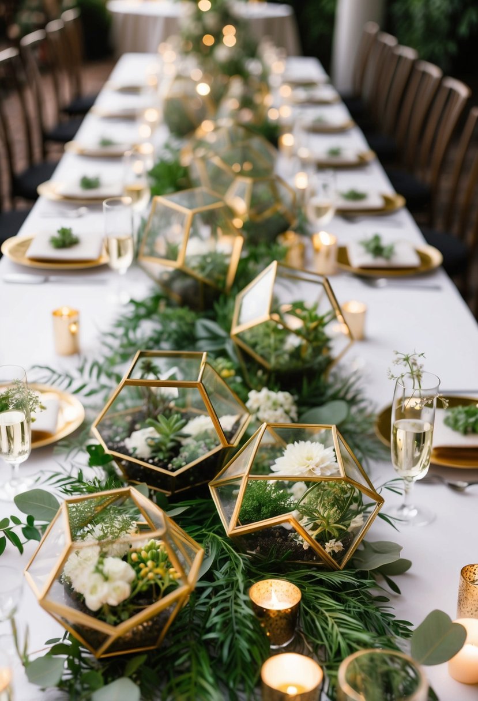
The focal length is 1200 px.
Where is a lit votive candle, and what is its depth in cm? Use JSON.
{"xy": [276, 609], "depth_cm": 164.9}
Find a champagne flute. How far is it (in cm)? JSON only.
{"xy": [413, 438], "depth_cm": 184.9}
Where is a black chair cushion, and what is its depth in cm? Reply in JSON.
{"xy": [448, 250], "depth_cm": 364.5}
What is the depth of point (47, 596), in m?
1.626
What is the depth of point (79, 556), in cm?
164.5
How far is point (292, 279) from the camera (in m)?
2.234
